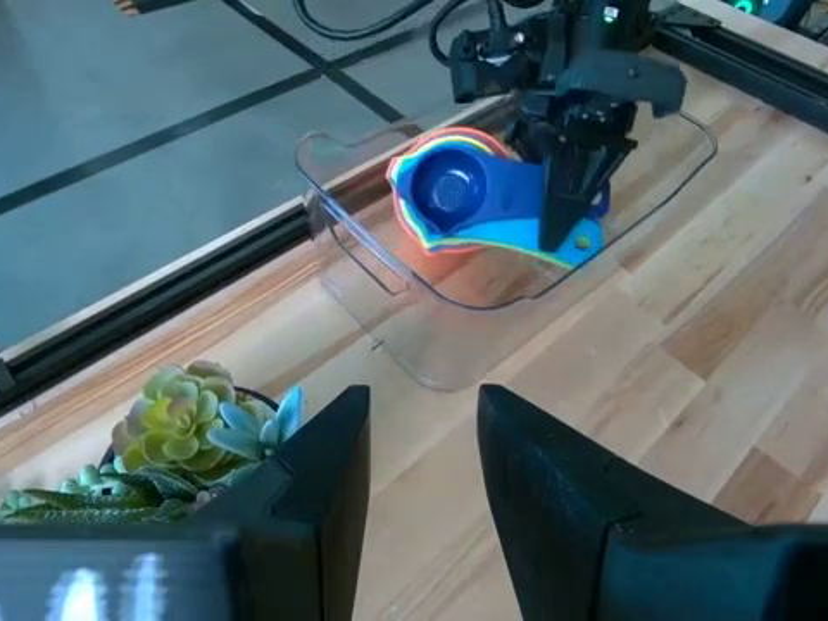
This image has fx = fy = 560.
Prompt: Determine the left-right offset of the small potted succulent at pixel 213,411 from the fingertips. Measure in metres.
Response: The side offset from the fingertips to the small potted succulent at pixel 213,411 works out to 0.088 metres left.

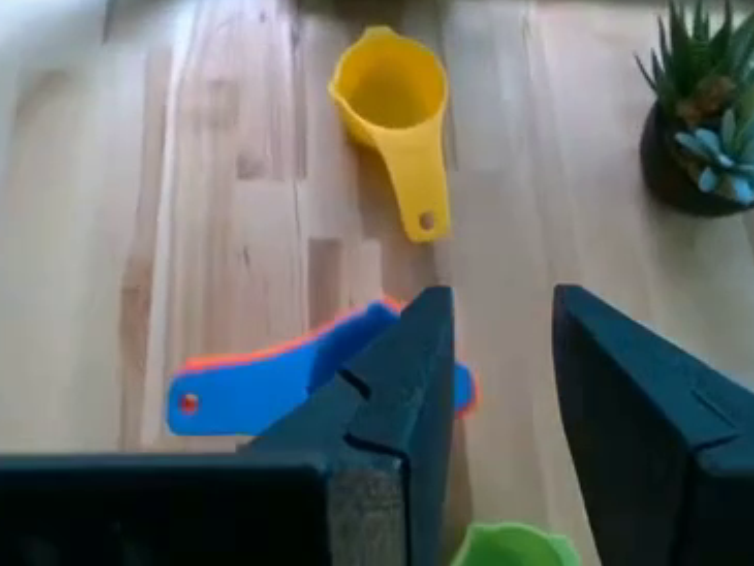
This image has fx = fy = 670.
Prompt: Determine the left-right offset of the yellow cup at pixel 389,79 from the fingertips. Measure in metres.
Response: The side offset from the fingertips to the yellow cup at pixel 389,79 works out to 0.050 metres left.

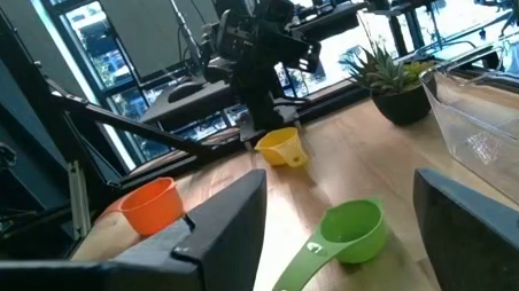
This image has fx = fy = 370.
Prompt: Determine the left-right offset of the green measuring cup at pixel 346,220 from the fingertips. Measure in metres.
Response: The side offset from the fingertips to the green measuring cup at pixel 346,220 works out to 0.027 metres right.

